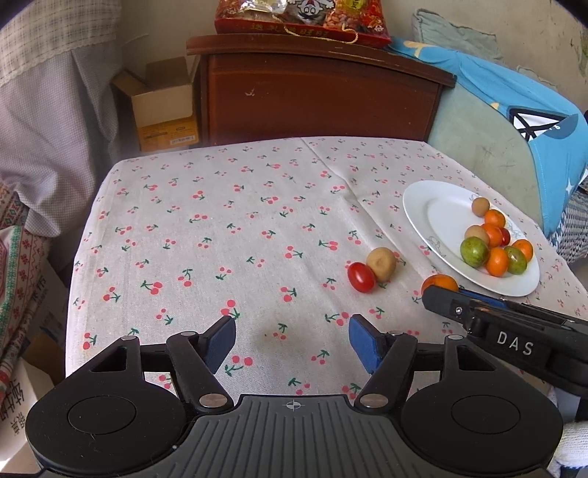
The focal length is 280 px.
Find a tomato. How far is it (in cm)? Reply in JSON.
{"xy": [361, 277], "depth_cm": 20.5}
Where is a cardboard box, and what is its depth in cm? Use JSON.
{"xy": [161, 107], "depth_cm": 42.3}
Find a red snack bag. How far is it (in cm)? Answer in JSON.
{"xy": [301, 18], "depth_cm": 42.3}
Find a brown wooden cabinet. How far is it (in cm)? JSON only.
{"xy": [315, 92], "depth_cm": 38.1}
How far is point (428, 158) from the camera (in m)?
0.436
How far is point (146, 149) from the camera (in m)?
0.480
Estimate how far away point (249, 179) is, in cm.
30.9
